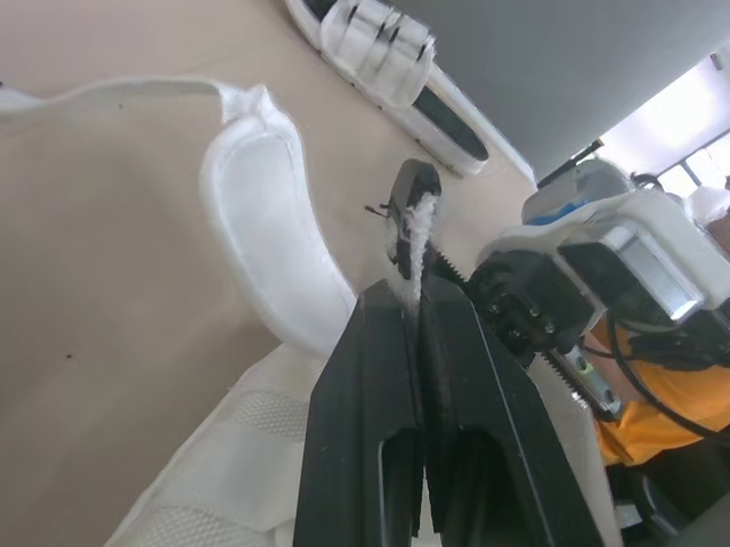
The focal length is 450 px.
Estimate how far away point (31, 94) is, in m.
0.173
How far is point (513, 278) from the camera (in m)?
0.200
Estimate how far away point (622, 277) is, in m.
0.158
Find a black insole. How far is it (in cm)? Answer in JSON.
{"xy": [429, 105], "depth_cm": 45.4}
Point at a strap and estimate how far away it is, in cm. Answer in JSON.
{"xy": [373, 42], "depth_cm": 39.1}
